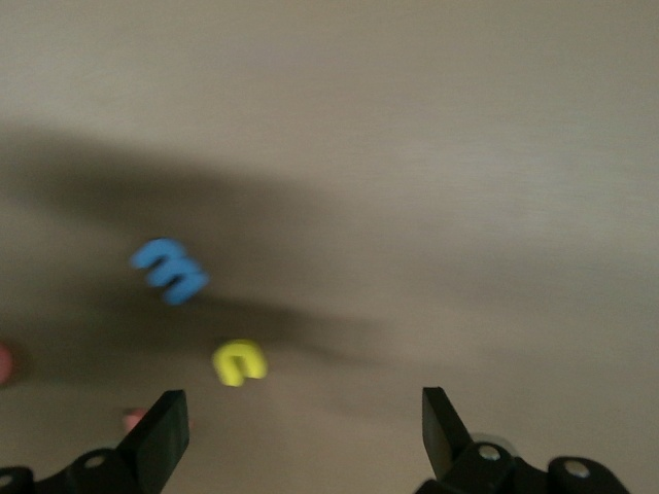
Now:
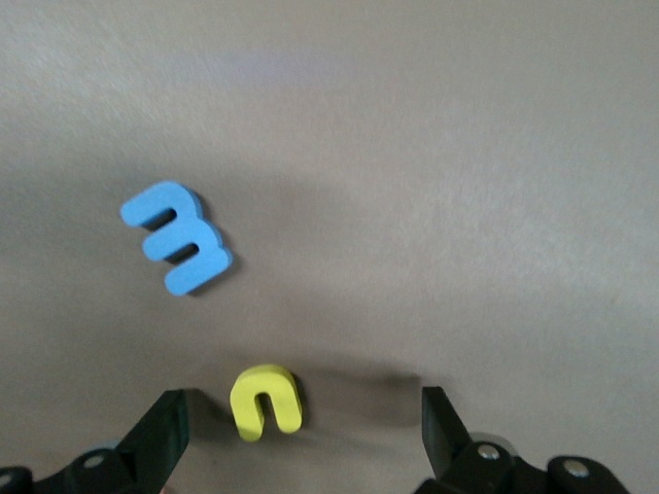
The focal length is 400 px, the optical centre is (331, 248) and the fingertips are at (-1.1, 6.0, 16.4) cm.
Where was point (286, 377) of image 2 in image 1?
[252, 345]
